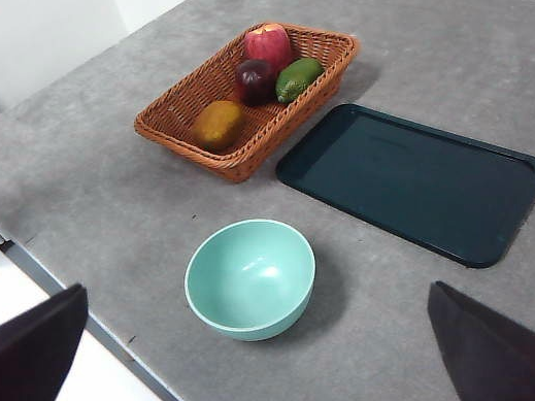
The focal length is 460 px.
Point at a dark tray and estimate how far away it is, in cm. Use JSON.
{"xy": [411, 182], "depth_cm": 52.0}
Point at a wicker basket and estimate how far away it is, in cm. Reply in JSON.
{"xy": [171, 114], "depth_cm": 64.5}
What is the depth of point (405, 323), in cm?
41.4
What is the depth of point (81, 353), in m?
0.458
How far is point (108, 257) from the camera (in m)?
0.537
